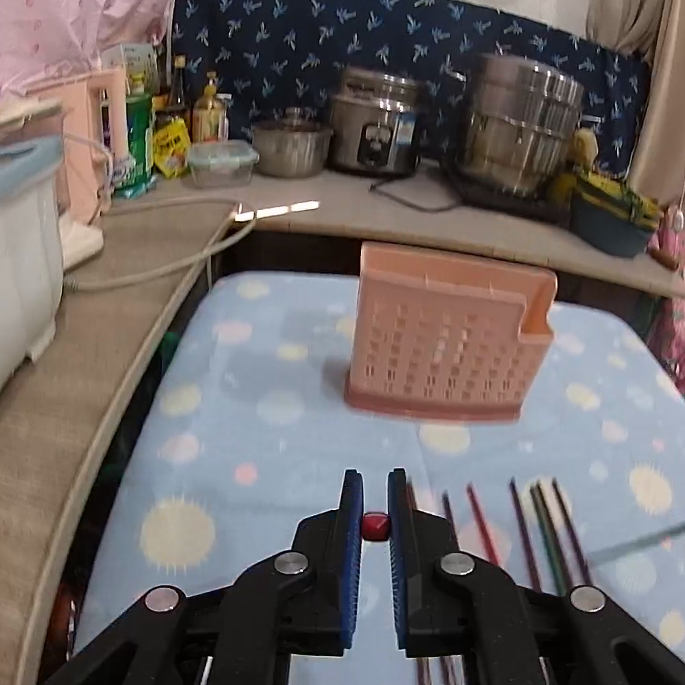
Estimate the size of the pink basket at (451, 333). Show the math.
Physical size ≈ 15.9 cm
Edges: (441, 419), (462, 255)
Size in pixels = √((462 - 441)² + (419 - 255)²) = 165 px
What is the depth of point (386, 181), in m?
0.924
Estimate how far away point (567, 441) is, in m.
0.410
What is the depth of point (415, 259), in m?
0.371
